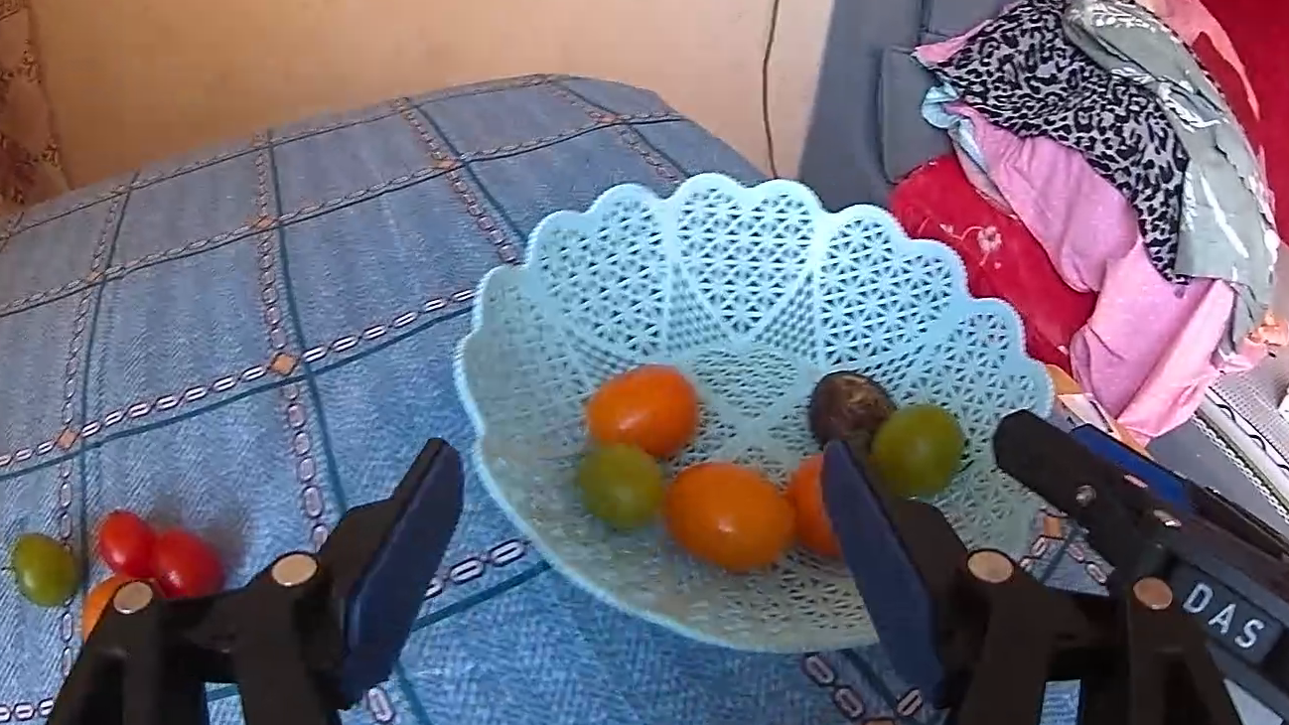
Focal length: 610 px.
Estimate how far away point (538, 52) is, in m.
1.095
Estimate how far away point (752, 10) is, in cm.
127.1
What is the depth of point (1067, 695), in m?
0.142
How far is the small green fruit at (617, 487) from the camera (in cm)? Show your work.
Physical span ≈ 2.8 cm
Endpoints: (576, 482), (663, 493)
Span in the image = √((663 - 576)² + (493 - 482)²) = 88 px
Depth = focal length × physical span / span in the image = 610 × 2.8 / 88 = 19.4 cm
